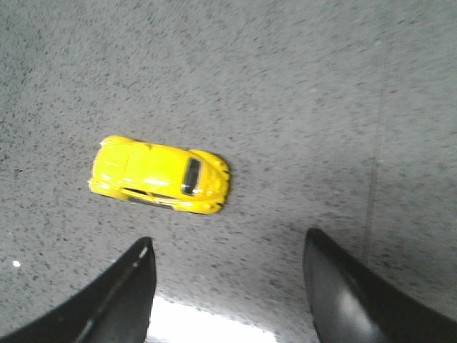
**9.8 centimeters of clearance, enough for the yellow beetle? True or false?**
true

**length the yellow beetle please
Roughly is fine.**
10 centimeters

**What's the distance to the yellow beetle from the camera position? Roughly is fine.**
25 centimeters

